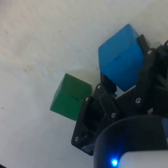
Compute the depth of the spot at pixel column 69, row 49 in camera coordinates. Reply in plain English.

Approximately 13.3 inches.

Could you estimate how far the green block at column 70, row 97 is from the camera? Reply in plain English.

I'd say 13.0 inches.

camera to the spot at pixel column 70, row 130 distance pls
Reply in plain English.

Roughly 17.7 inches.

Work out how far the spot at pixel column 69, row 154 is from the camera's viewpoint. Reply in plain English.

Estimated at 19.7 inches.

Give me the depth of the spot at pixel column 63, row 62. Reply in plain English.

Maybe 13.9 inches.

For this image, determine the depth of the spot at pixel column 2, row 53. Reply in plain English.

Approximately 14.0 inches.

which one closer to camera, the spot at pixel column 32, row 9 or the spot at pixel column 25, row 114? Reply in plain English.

The nearer one is the spot at pixel column 32, row 9.

